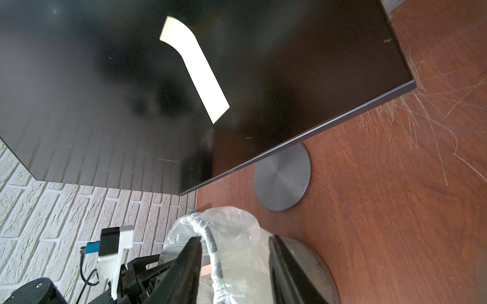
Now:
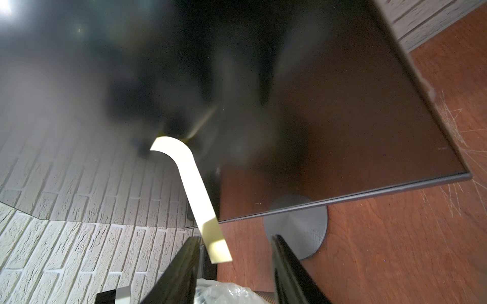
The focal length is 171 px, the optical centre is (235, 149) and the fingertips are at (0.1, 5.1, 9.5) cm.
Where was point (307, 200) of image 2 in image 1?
[287, 140]
